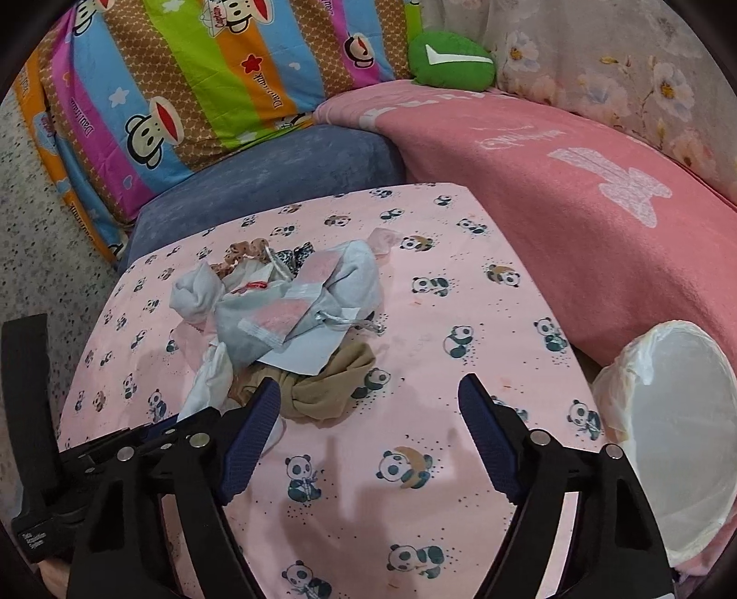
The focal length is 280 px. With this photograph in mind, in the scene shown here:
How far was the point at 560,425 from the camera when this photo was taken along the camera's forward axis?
16.0cm

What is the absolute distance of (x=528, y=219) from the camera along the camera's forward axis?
37.3 centimetres

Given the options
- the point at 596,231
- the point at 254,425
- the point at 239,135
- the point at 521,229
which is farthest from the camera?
the point at 239,135

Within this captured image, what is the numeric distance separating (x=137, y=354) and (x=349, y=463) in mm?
296

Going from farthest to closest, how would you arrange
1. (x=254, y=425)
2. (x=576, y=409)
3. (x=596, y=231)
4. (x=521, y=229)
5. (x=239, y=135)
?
(x=239, y=135), (x=521, y=229), (x=596, y=231), (x=576, y=409), (x=254, y=425)

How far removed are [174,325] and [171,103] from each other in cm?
73.2

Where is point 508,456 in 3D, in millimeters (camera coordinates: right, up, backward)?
(40, -42, -68)

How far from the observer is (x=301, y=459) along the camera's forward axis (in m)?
0.177

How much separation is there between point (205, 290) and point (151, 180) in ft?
2.420

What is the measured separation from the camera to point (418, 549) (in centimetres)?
12.9

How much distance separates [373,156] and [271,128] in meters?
0.434

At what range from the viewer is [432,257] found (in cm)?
28.9

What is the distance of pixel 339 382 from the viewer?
176mm

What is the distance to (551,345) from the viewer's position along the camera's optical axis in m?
0.203

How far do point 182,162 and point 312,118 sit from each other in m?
0.470

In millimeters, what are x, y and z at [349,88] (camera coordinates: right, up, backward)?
(-75, 793, -795)

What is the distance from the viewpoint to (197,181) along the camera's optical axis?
65.4 cm

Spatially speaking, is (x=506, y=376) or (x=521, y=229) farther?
(x=521, y=229)

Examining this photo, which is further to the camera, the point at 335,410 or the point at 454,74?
the point at 454,74

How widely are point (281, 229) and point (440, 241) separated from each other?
8.29 inches

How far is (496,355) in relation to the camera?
208mm

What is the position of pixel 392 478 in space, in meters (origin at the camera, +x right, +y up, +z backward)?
(0.014, -0.109, -0.162)

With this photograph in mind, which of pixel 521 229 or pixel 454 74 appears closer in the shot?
pixel 521 229
